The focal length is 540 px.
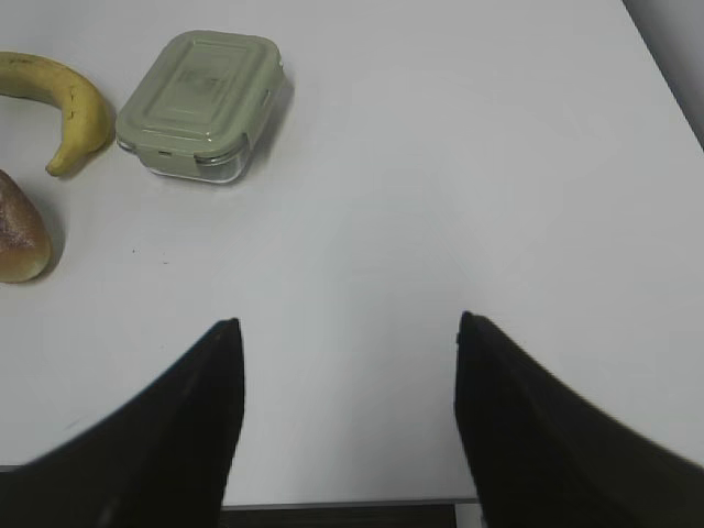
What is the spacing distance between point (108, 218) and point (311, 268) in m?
0.163

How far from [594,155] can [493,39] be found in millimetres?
164

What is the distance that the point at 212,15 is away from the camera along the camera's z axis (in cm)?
55.1

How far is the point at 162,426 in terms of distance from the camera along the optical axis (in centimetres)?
7.7

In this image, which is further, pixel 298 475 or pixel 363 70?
pixel 363 70

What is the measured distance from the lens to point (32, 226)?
1.197 feet

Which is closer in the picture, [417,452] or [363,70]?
[417,452]

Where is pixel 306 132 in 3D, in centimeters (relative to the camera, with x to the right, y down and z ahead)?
(-4.1, -9.4, 45.7)

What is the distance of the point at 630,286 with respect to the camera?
1.209 feet

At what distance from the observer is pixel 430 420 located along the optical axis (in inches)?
12.66

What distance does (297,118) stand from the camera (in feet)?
1.533

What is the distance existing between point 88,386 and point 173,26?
367 millimetres

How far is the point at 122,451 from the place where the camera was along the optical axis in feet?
0.233

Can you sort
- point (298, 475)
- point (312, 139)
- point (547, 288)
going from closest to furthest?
1. point (298, 475)
2. point (547, 288)
3. point (312, 139)

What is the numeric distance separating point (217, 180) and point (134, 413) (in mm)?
342

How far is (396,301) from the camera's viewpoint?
0.366m

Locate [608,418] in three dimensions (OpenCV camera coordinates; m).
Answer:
(0.038, 0.026, 0.081)
